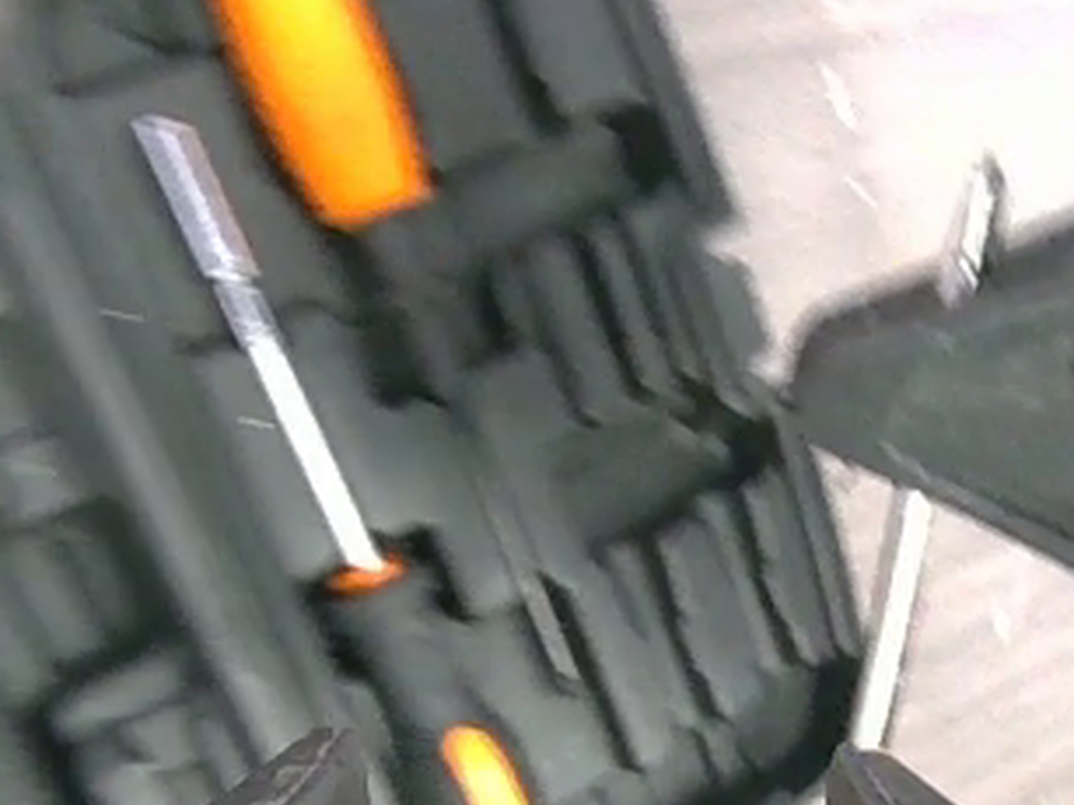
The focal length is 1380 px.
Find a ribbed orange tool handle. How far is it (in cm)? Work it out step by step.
Position in the image: (306, 43)
Opposite edges: (249, 93), (379, 33)
Apparent size = sqrt((379 - 249)**2 + (93 - 33)**2) = 143 px
True size ~ 3.0 cm
Distance = focal length * true size / apparent size = 1380 * 3.0 / 143 = 29.0 cm
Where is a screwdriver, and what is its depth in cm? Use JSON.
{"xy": [460, 785], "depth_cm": 30.6}
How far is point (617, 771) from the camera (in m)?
0.353
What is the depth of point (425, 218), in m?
0.310
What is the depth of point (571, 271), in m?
0.325
